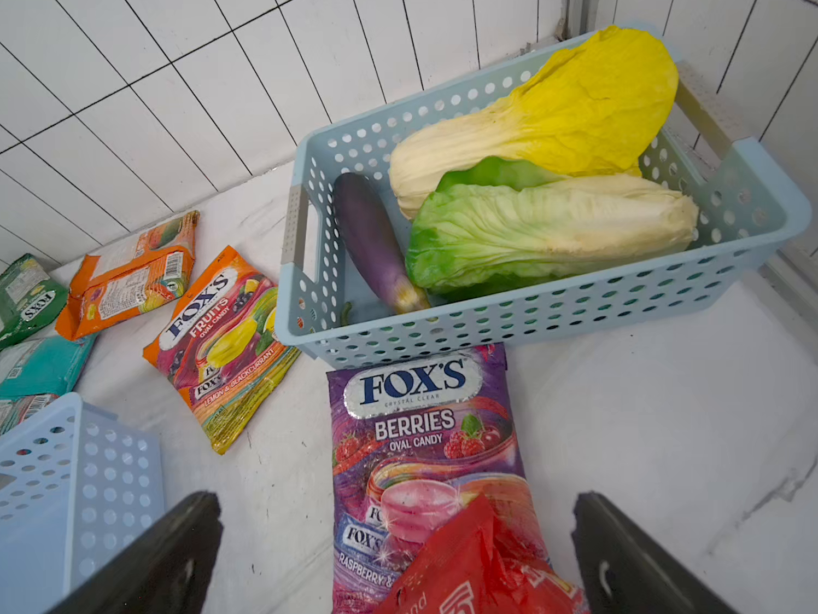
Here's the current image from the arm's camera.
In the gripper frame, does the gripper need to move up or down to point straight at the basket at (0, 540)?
Shift down.
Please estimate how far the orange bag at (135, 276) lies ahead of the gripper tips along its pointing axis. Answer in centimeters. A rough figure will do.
Something like 32 cm.
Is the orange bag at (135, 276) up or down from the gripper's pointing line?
It's down in the gripper's frame.
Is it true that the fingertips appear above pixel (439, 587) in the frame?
Yes.
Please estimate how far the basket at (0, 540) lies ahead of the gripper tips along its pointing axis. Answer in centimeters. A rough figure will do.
Something like 13 cm.
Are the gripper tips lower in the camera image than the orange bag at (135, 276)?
Yes.
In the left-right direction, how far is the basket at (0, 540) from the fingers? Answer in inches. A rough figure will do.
It comes to 14 in to the left.
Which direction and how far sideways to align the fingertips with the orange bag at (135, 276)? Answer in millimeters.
Maybe 302 mm to the left.
